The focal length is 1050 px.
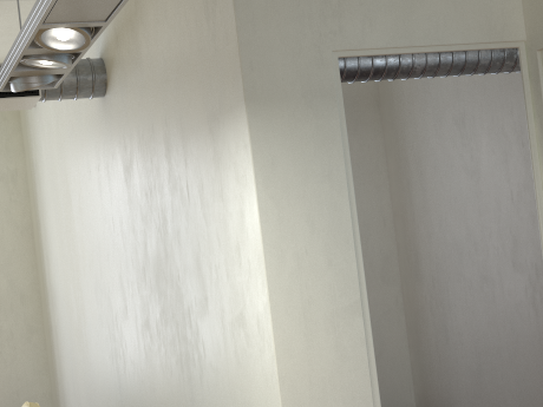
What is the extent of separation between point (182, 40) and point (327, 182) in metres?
1.44

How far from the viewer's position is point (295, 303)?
5692 mm

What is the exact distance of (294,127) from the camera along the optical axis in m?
5.81

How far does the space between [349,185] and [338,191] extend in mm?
87

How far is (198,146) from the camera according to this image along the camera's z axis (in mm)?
6459

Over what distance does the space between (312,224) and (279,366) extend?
0.79 meters

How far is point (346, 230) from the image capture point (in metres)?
5.86

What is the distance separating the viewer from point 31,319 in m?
11.9

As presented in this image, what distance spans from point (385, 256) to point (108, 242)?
226 inches

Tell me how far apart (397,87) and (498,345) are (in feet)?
11.6

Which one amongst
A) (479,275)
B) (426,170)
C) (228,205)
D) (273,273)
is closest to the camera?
(273,273)

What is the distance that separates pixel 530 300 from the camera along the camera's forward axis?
1139 cm

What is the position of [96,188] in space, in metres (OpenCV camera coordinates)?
(-1.52, -0.14, 8.99)

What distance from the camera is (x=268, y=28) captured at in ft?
19.1

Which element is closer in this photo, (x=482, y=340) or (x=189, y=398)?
(x=189, y=398)

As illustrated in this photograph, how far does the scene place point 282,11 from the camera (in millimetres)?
5865

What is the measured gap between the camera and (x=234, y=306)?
20.1 ft

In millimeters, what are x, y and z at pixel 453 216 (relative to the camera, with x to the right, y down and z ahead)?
(2080, 168, 12594)

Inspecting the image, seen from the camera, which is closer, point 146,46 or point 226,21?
point 226,21

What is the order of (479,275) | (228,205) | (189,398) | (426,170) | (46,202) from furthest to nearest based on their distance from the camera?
(426,170) > (479,275) > (46,202) > (189,398) > (228,205)

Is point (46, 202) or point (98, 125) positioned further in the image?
point (46, 202)

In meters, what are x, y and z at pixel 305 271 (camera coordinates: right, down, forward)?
(0.17, 0.37, 5.73)

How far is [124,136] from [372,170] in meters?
6.30
